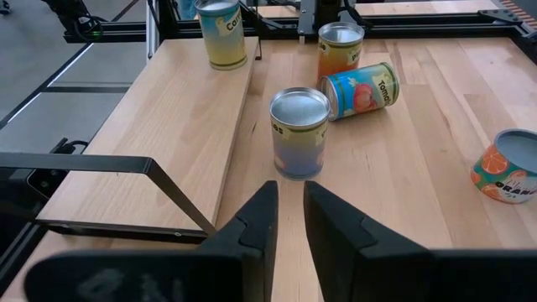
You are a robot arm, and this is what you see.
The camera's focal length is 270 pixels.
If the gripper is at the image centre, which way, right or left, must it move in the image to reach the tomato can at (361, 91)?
right
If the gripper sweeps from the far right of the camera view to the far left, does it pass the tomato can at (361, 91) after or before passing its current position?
before
